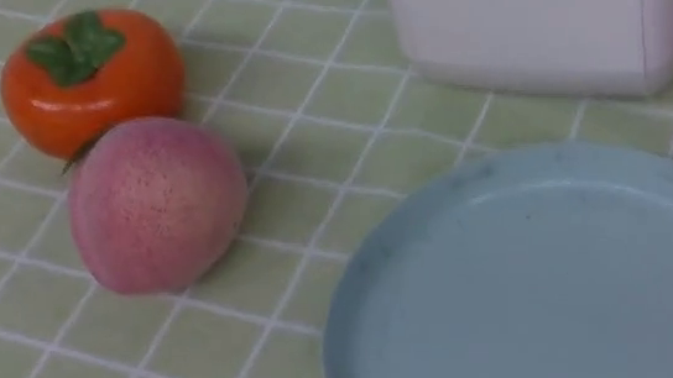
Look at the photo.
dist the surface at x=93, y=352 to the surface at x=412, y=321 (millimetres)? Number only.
153
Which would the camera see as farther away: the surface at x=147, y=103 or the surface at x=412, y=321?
surface at x=147, y=103
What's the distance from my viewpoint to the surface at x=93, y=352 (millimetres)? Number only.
524
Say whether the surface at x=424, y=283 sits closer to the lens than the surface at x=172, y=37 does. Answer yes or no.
yes
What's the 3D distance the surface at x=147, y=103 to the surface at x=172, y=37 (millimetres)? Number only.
104
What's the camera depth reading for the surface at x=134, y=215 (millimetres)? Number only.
485
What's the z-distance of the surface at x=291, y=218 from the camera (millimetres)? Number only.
541
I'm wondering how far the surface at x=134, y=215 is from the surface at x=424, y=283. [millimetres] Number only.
128
